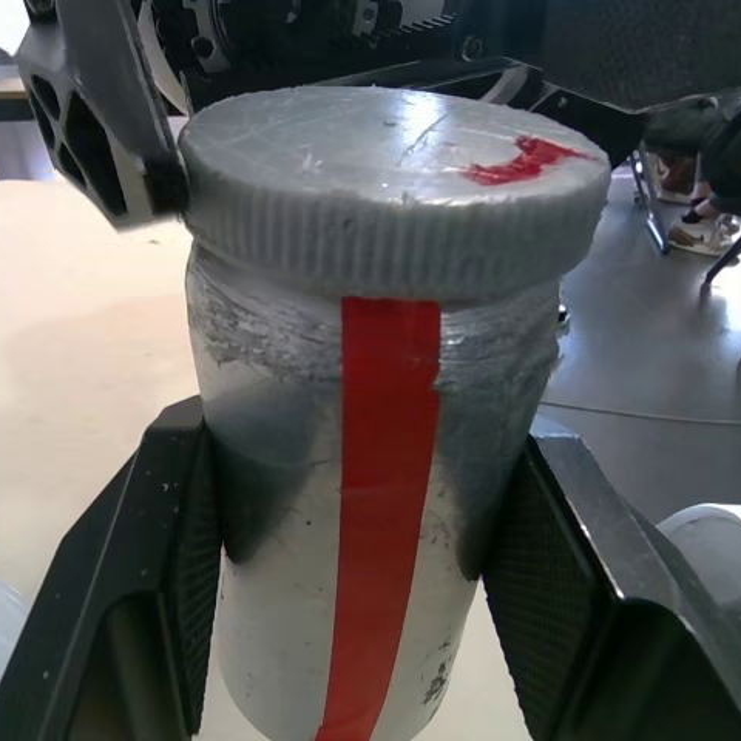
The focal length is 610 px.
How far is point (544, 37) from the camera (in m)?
0.10
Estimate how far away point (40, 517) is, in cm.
23.7
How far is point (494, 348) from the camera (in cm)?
6.1
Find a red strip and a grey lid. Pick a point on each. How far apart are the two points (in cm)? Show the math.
Red strip: at (389, 335), depth ≈ 5.8 cm
Grey lid: at (349, 192), depth ≈ 5.5 cm
Offset in the image plane ≈ 1.3 cm
Depth offset = 5.8 - 5.5 = 0.3 cm
Total distance = √(offset in the image plane² + depth offset²) = √(1.3² + 0.3²) = 1.3 cm
